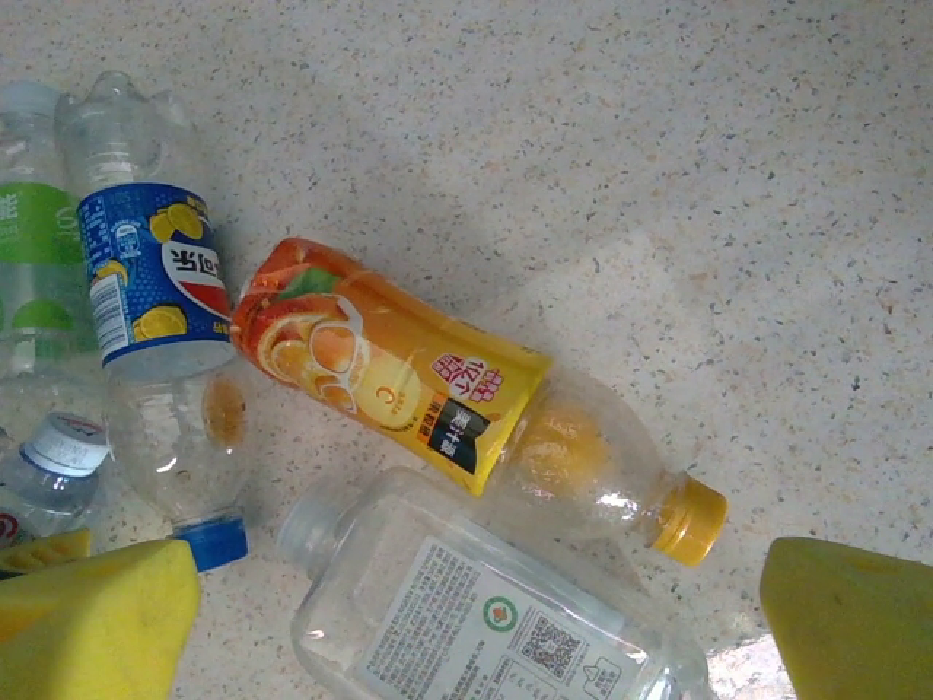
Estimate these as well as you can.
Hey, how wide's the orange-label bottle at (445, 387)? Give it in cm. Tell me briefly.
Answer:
My estimate is 5 centimetres.
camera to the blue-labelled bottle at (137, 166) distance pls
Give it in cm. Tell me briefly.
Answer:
Maybe 26 centimetres.
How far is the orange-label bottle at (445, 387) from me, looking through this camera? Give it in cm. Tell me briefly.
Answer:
Close to 21 centimetres.
